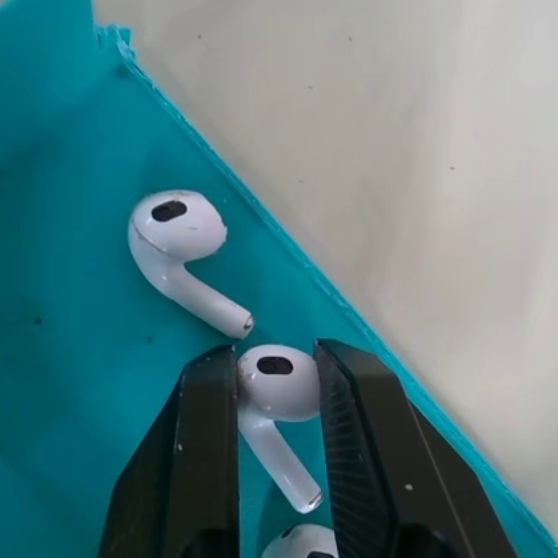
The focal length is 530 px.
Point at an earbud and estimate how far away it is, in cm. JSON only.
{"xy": [279, 378], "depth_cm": 9.5}
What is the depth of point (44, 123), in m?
0.101
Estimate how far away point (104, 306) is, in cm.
10.4
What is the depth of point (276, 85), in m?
0.118
